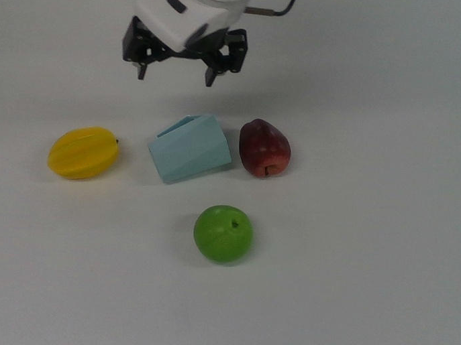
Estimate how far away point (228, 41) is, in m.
0.73
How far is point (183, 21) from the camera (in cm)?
59.5
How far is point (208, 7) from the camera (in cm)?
59.9
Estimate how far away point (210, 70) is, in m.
0.79
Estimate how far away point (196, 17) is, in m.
0.60
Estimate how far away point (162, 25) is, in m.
0.59
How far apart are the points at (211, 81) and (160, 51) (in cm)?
10.0
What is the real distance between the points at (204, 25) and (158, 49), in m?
0.14
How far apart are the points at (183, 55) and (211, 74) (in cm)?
6.1
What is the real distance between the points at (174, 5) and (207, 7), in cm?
3.2
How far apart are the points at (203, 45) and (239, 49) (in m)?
0.07
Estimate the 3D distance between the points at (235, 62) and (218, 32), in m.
0.10
